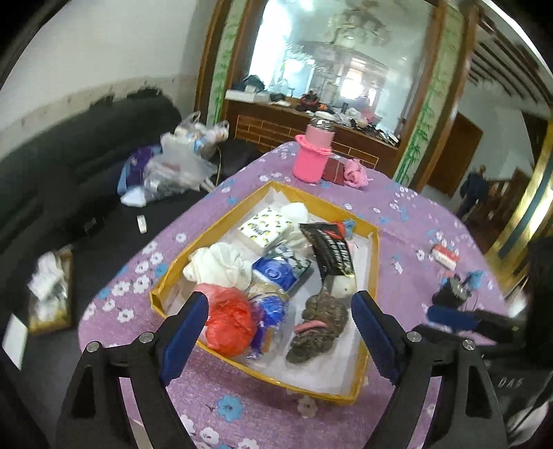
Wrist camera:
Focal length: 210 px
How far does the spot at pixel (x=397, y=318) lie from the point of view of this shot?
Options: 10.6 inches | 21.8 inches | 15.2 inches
10.6 inches
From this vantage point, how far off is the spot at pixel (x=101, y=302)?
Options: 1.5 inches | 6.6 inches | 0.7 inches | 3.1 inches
6.6 inches
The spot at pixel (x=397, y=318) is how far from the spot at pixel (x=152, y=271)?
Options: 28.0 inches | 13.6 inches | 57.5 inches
13.6 inches
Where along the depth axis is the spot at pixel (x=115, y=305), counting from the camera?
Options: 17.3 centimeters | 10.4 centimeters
17.3 centimeters
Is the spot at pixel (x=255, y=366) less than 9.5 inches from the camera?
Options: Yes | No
Yes
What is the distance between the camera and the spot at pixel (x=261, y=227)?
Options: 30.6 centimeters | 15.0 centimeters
30.6 centimeters
